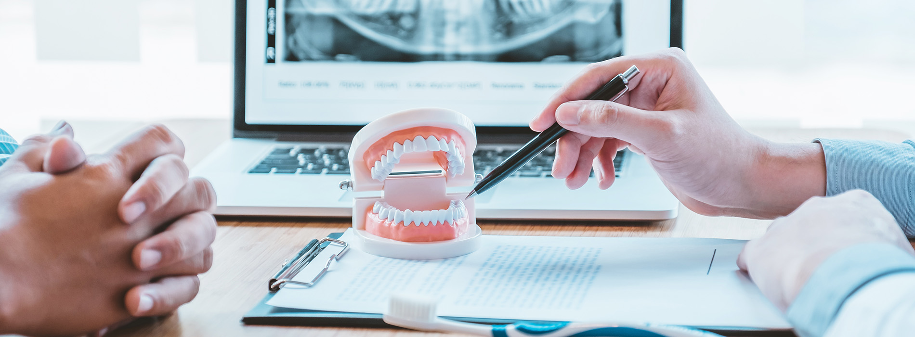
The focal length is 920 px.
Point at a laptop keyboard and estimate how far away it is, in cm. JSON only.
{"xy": [341, 162], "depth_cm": 71.4}
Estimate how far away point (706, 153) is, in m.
0.53
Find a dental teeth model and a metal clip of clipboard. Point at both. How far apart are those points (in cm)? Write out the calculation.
Dental teeth model: pixel (414, 185), depth ≈ 52.9 cm
Metal clip of clipboard: pixel (304, 262), depth ≈ 49.1 cm
Difference in the image plane ≈ 7.0 cm
Depth difference = 52.9 - 49.1 = 3.8 cm
Total distance = √(difference in the image plane² + depth difference²) = √(7.0² + 3.8²) = 8.0 cm
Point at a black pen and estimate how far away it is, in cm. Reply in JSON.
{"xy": [550, 136], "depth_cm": 54.3}
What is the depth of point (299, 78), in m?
0.80
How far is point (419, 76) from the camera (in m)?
0.80
